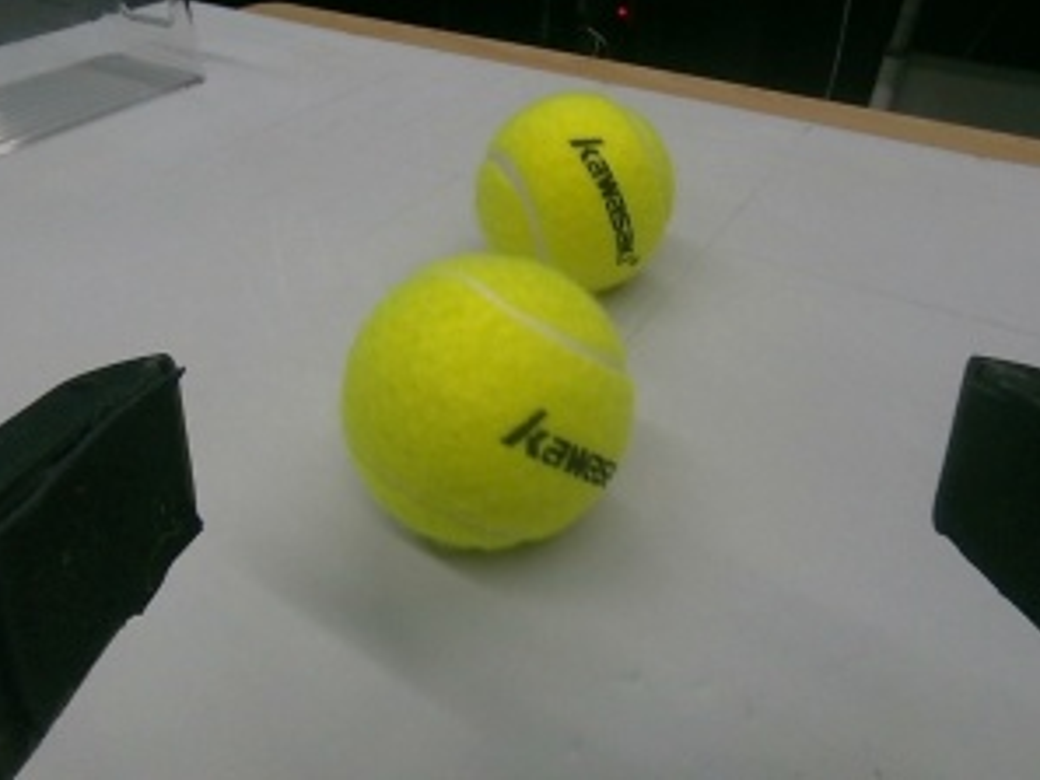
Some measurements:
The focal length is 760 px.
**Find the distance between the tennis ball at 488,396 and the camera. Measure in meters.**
0.145

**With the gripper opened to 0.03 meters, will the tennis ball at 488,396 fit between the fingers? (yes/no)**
no

